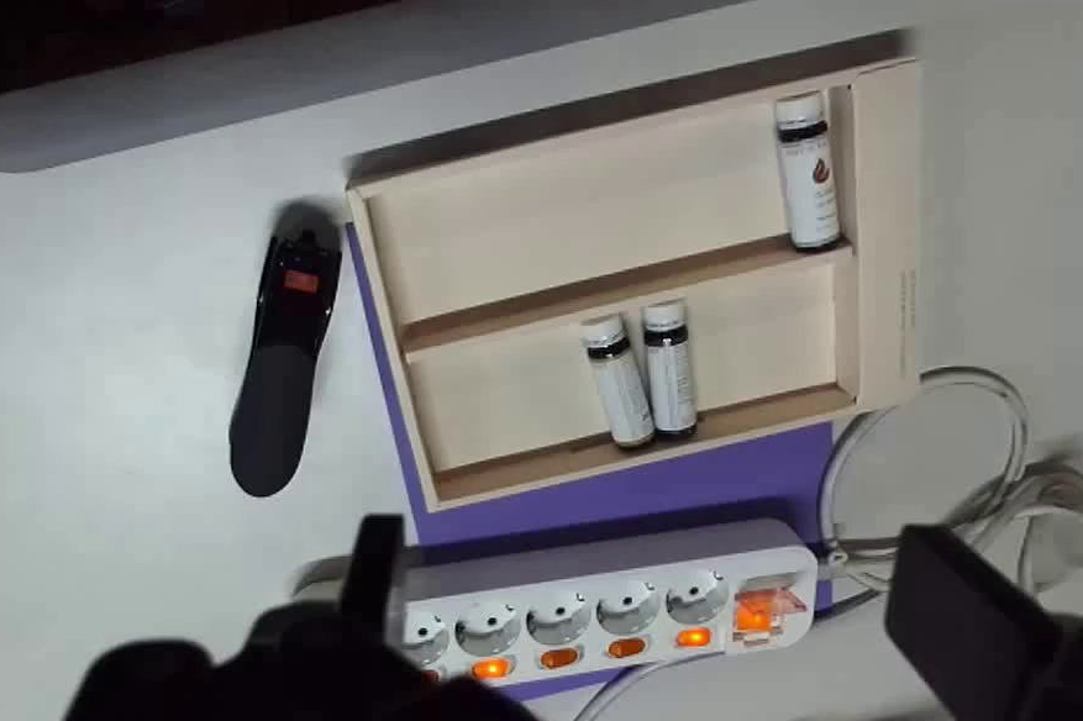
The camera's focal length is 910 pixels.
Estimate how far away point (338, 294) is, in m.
0.468
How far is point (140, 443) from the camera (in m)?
0.484
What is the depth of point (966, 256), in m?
0.513
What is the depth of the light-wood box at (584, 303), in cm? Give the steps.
True size ≈ 28.0 cm
Edge pixels: (388, 349), (915, 227)
Size in pixels = sqrt((915 - 388)^2 + (349 - 227)^2) = 541 px
Distance = focal length * true size / size in pixels = 910 * 28.0 / 541 = 47.1 cm
